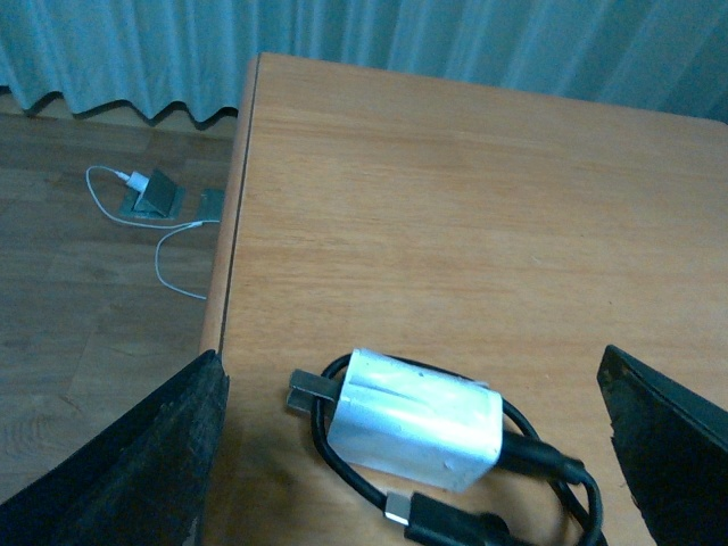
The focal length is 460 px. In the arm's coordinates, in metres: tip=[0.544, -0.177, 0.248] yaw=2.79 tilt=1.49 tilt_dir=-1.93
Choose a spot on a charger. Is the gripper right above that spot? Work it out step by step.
Charger: at (413, 420)
Going straight down, the gripper lands at: (361, 496)
Error right in the picture ≈ 0.012 m
Error up in the picture ≈ 0.012 m
Picture right, in the arm's axes = (cos(yaw), sin(yaw)) = (cos(2.79), sin(2.79)) = (-0.939, 0.344)
Picture up, in the arm's axes = (-sin(yaw), cos(yaw)) = (-0.344, -0.939)
Move = error right × picture right + error up × picture up = 0.012 × (-0.939, 0.344) + 0.012 × (-0.344, -0.939) = (-0.015, -0.007) m
New position = tip + move = (0.544, -0.177) + (-0.015, -0.007) = (0.529, -0.184) m
Distance to move = √((-0.015)² + (-0.007)²) = 0.017 m
Lined up (within 0.02 m)? 0.017 < 0.02, so yes
